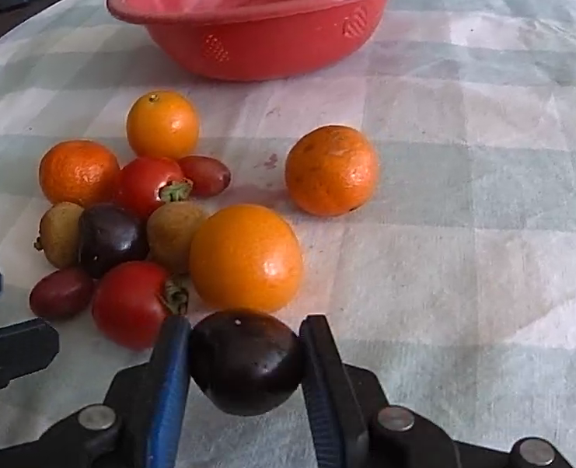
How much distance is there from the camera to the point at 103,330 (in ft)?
0.524

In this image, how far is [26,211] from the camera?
0.732 feet

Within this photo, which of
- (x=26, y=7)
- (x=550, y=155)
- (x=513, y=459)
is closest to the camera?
(x=513, y=459)

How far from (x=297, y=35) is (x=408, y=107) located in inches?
2.73

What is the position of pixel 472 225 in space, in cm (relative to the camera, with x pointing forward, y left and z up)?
(18.5, -7.5, 0.3)

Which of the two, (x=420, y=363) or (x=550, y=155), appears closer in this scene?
(x=420, y=363)

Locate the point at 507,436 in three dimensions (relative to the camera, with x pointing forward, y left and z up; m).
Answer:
(0.126, -0.068, -0.062)

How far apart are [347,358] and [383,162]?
0.329 ft

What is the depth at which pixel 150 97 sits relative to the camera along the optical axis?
0.705ft

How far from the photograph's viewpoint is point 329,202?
0.183 m

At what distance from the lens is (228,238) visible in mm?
154

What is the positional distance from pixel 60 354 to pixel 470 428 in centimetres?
14.8

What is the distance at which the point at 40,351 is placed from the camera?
5.64 inches

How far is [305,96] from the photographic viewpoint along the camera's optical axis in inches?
10.19

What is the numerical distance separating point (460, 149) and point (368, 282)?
3.49 inches

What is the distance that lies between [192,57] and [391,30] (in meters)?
0.142

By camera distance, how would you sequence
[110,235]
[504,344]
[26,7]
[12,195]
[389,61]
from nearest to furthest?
[504,344] < [110,235] < [12,195] < [389,61] < [26,7]

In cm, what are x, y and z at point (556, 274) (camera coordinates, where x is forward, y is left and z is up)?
(16.3, -10.4, -1.6)

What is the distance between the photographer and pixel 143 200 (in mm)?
189

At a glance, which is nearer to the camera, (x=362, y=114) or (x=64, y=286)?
(x=64, y=286)

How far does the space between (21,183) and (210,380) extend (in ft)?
0.649

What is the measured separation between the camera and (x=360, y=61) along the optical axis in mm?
276

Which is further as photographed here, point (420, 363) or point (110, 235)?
point (110, 235)
